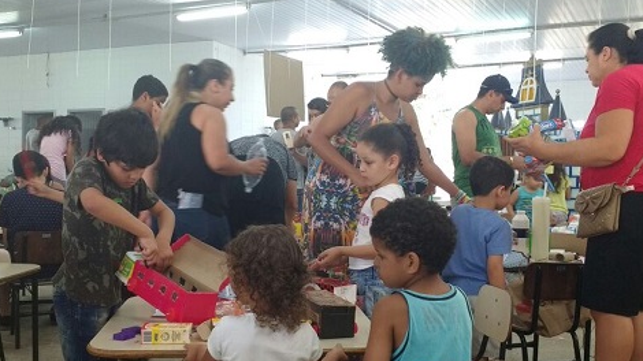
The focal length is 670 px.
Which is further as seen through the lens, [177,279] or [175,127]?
[175,127]

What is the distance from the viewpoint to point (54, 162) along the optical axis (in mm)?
5334

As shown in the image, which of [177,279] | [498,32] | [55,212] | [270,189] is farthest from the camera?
[498,32]

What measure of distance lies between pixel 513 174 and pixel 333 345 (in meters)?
1.81

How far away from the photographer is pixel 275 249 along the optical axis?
1.88m

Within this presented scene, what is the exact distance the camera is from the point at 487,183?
336cm

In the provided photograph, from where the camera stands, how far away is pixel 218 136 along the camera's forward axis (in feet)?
9.73

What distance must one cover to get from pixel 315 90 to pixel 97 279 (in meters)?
13.2

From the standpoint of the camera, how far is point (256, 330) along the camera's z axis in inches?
72.0

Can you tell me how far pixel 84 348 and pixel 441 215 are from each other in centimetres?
133

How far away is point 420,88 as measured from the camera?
3005 millimetres

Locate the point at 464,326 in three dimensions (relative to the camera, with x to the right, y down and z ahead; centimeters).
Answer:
(42, 43, 199)

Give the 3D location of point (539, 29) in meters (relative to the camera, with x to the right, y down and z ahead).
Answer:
(3.73, -2.58, 11.58)

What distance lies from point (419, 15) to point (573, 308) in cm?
807

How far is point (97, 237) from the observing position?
233 centimetres

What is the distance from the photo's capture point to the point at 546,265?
3.47 metres

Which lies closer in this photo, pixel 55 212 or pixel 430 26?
pixel 55 212

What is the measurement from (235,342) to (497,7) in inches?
372

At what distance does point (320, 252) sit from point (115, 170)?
1.02 meters

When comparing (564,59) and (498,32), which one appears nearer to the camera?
(498,32)

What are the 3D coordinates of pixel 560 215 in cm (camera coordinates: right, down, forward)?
(205, 30, 577)

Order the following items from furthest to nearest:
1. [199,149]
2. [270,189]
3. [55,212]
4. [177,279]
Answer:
[55,212] > [270,189] > [199,149] > [177,279]

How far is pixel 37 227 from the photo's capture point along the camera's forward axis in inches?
187
